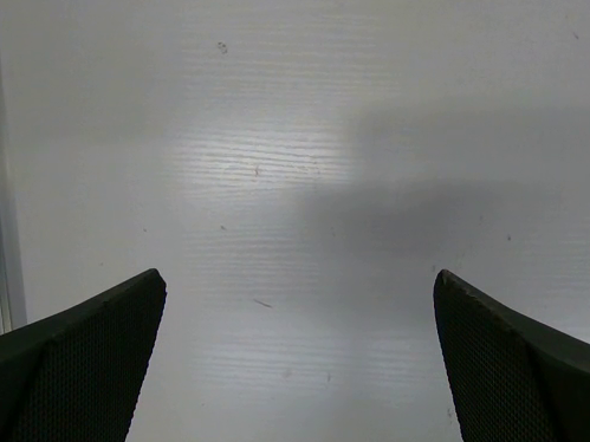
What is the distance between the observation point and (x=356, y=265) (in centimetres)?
30.3

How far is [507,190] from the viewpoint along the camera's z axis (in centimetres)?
28.4

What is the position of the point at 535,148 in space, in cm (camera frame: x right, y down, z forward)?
(14.7, -4.5, 27.8)

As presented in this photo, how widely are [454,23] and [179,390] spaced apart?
0.305 metres

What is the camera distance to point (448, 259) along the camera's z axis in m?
0.294

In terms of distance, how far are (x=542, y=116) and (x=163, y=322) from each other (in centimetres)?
28.2

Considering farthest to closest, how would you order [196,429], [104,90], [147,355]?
[196,429]
[104,90]
[147,355]

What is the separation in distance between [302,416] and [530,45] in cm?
28.2

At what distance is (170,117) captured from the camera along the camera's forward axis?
30.7 cm

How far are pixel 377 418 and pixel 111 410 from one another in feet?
0.804

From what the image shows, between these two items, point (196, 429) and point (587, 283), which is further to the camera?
point (196, 429)

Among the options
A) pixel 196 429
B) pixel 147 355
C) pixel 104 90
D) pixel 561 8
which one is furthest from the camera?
pixel 196 429

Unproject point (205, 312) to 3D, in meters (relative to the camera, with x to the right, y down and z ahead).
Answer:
(-0.062, 0.063, 0.322)

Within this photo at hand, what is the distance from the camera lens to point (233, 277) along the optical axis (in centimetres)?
31.6

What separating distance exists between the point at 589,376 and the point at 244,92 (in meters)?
0.267

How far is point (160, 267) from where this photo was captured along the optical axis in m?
0.322

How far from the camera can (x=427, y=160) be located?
0.946 feet

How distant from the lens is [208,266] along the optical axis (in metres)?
0.317

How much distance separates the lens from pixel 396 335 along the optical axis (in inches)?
12.04

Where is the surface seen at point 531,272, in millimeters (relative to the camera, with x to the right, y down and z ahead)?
(151, 33, 288)

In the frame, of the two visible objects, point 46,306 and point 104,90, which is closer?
point 104,90

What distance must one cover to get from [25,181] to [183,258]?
124 mm
